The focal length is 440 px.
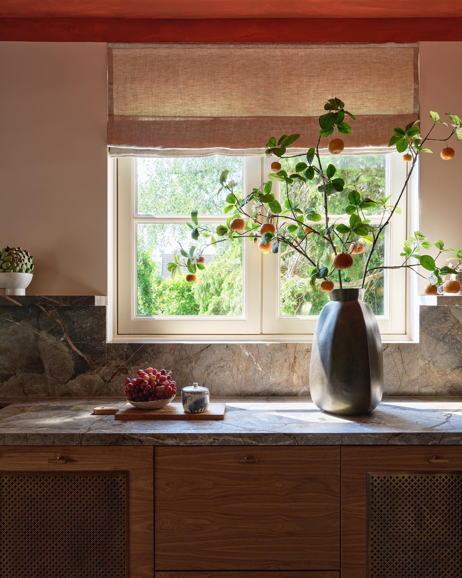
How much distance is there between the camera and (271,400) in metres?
2.04

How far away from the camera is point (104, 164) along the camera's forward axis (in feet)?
6.93

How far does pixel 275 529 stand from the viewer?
1.50m

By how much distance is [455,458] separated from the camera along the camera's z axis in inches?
60.2

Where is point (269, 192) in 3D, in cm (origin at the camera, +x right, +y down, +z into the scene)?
(15, -39, 180)

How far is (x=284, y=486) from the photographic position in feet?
4.95

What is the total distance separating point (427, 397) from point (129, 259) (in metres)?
1.59

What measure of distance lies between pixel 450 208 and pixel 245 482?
62.0 inches

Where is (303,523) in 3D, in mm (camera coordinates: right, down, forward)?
(246, 792, 1505)

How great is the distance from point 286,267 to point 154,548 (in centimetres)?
134

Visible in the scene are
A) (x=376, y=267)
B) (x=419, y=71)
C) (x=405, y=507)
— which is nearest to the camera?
(x=405, y=507)

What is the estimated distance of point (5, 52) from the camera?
2119 mm

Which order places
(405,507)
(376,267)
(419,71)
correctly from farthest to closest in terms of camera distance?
(419,71), (376,267), (405,507)

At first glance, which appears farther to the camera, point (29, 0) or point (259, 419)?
point (29, 0)

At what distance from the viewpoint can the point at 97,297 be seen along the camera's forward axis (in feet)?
6.44

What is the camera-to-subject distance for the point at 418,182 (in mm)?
2137

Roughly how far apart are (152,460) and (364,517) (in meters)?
0.74

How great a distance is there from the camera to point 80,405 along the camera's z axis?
1.94 m

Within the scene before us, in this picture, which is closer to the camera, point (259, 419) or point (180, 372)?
point (259, 419)

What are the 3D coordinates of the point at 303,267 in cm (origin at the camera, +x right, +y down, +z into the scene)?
(36, -11, 224)

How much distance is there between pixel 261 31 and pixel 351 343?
1545 millimetres

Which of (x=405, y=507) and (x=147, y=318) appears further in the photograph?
(x=147, y=318)

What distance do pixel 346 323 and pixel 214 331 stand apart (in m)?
0.73
